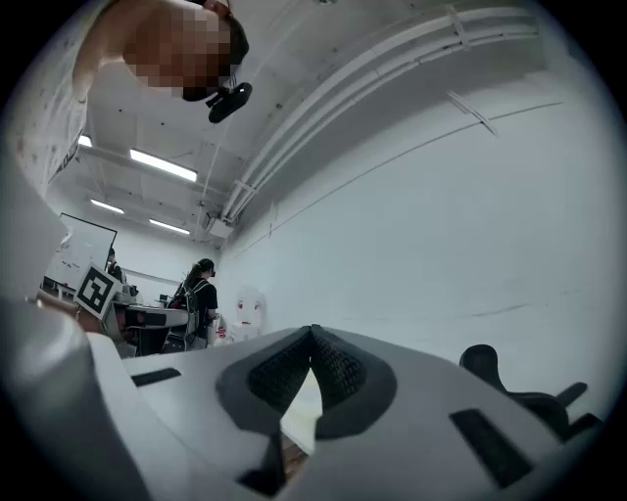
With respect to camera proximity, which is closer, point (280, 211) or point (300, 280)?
point (300, 280)

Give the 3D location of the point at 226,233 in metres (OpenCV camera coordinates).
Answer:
(-2.189, -0.429, 3.402)

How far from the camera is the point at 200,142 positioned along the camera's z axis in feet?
5.753

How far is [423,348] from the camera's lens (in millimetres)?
524

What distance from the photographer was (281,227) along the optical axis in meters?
1.825

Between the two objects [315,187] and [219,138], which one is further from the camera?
[219,138]

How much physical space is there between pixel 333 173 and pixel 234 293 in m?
2.637

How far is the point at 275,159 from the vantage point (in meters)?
1.516

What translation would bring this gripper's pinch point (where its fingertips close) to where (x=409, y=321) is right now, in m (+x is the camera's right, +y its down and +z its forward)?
(0.486, 0.305, 0.516)

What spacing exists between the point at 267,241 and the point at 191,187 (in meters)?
2.414

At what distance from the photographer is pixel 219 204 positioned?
2.990 meters

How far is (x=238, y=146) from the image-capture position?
2.002 metres

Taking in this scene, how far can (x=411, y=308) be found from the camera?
632mm

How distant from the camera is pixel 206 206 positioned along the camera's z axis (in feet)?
9.636

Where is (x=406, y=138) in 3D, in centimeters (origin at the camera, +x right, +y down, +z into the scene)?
(70.4, -85.3, 85.2)

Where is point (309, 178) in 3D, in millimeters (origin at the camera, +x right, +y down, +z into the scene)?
(-54, -871, 1681)

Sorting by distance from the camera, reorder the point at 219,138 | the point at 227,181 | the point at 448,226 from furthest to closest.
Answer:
the point at 227,181 → the point at 219,138 → the point at 448,226

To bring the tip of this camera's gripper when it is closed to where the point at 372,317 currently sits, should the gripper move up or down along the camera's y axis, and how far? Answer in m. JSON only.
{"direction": "down", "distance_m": 0.332}

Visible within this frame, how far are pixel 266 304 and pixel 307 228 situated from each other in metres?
0.989

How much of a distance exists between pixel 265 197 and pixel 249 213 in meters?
0.728

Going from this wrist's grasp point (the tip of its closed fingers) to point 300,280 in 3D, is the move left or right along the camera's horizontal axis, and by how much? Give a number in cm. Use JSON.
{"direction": "left", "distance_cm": 11.3}

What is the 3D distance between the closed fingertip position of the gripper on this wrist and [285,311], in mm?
1367

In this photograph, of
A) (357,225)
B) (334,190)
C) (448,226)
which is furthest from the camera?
(334,190)

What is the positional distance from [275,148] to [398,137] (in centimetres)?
128.5

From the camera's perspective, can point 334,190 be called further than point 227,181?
No

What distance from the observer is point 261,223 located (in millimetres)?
2381

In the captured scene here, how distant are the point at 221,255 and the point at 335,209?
14.585ft
